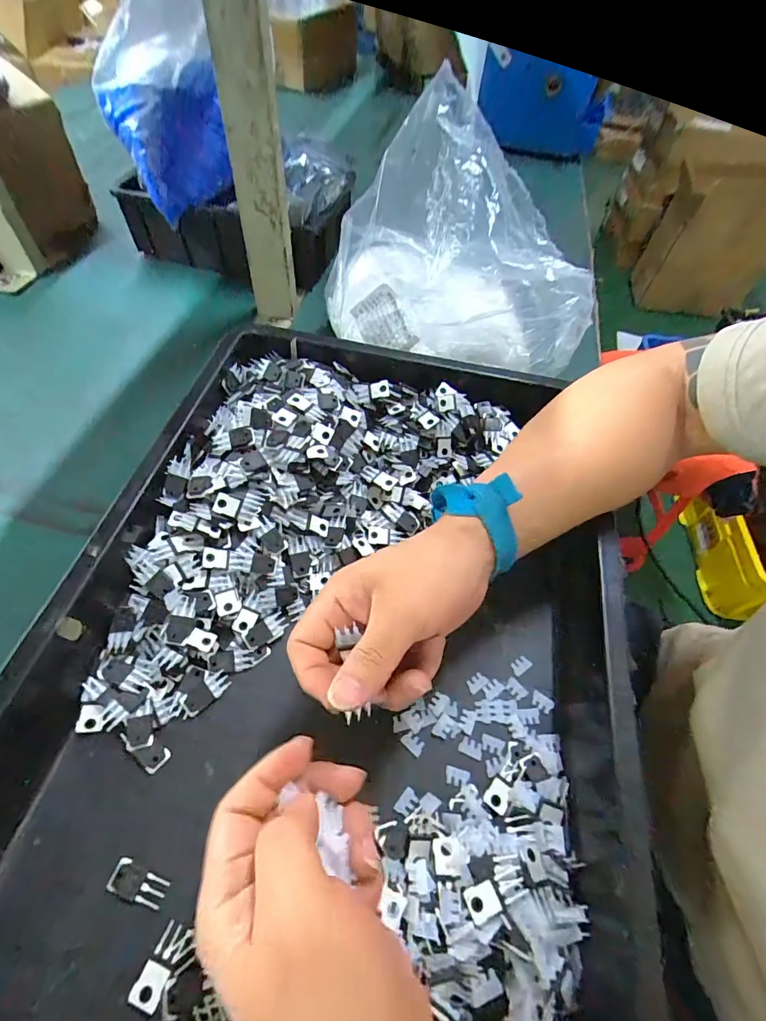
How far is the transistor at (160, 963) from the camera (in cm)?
24.1
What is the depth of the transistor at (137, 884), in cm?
26.0
